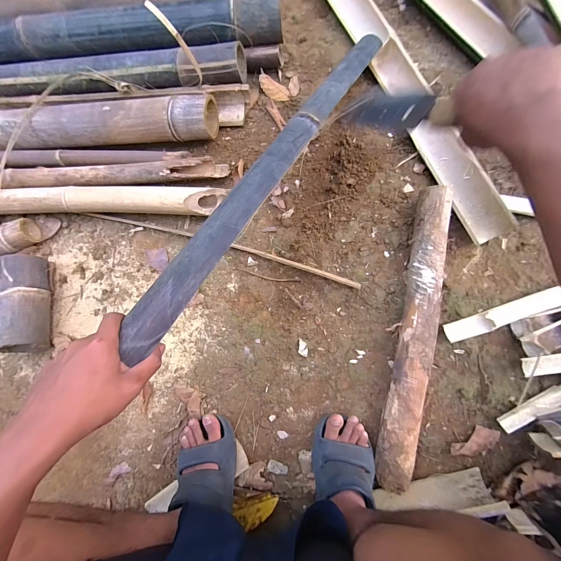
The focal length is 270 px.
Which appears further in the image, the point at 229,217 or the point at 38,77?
the point at 38,77

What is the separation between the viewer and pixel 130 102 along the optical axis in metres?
0.66

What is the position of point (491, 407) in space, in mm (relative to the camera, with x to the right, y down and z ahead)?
(429, 258, 560)

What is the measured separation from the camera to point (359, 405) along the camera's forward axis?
59.0 cm

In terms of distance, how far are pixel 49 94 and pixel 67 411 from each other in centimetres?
87.0

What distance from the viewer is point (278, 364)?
61.3 centimetres

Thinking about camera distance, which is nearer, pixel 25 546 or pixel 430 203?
pixel 25 546

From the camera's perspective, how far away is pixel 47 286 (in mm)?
673

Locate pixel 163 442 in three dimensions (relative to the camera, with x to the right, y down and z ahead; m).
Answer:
(-0.259, 0.360, 0.610)

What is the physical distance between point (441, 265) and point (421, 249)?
1.90 inches

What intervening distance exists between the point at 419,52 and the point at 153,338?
93.2 cm

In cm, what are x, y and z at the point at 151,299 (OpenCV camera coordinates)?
(-15.5, 2.2, 32.9)

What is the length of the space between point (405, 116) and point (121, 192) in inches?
23.81

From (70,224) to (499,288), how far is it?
1.05 m

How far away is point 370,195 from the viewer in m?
0.63

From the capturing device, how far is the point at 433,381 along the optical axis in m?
0.58

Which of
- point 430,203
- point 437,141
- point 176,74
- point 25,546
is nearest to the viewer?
point 25,546

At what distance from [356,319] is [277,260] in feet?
0.72

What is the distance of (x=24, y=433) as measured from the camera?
220mm

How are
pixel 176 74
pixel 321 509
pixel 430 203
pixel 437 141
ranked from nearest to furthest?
pixel 321 509, pixel 430 203, pixel 437 141, pixel 176 74

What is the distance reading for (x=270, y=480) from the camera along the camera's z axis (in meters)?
0.57

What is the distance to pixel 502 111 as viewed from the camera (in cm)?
26.8

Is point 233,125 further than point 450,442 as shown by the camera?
Yes
